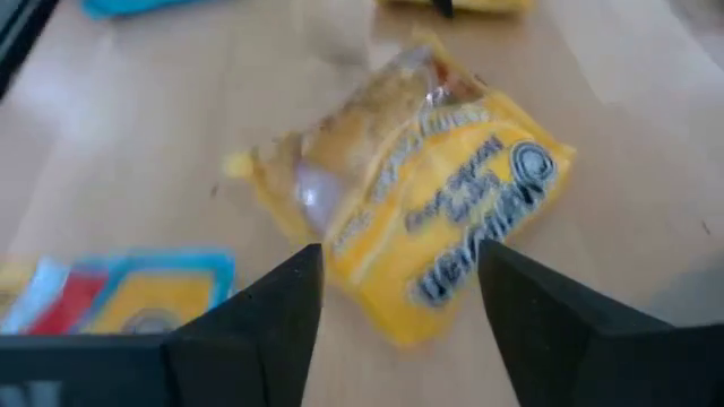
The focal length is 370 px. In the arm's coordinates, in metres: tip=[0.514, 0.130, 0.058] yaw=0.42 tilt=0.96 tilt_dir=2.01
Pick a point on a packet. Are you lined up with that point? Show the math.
Packet: pixel (413, 231)
Going straight down, the gripper lands at: (391, 307)
Error right in the image ≈ 0.011 m
Error up in the image ≈ 0.029 m
Image right, in the arm's axes = (cos(yaw), sin(yaw)) = (cos(0.42), sin(0.42)) = (0.913, 0.408)
Image up, in the arm's axes = (-sin(yaw), cos(yaw)) = (-0.408, 0.913)
Move = error right · image right + error up · image up = 0.011 · (0.913, 0.408) + 0.029 · (-0.408, 0.913) = (-0.002, 0.031) m
Goal = tip + move = (0.514, 0.130) + (-0.002, 0.031) = (0.512, 0.161) m
Length of the move = √((-0.002)² + 0.031²) = 0.031 m
Lined up (within 0.02 m)? 0.031 ≥ 0.02, so no
